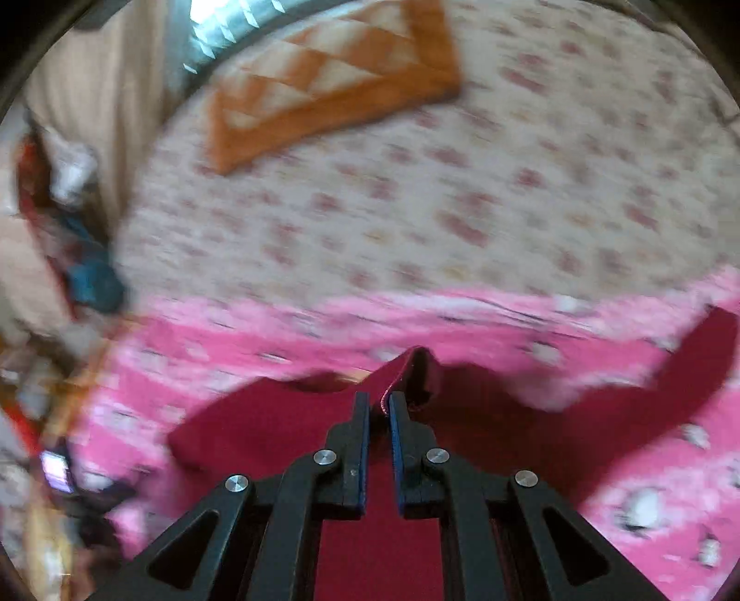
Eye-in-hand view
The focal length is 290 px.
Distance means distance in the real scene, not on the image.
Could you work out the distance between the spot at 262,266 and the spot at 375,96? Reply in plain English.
Taking depth into account, the spot at 262,266 and the spot at 375,96 are 296 mm apart.
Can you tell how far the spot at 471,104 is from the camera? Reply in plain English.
The spot at 471,104 appears at a camera distance of 250 mm.
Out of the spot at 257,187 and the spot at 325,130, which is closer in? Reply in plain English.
Of the spot at 257,187 and the spot at 325,130, nearest the camera position is the spot at 325,130.
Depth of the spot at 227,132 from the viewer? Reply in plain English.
The spot at 227,132 has a depth from the camera of 345 mm.
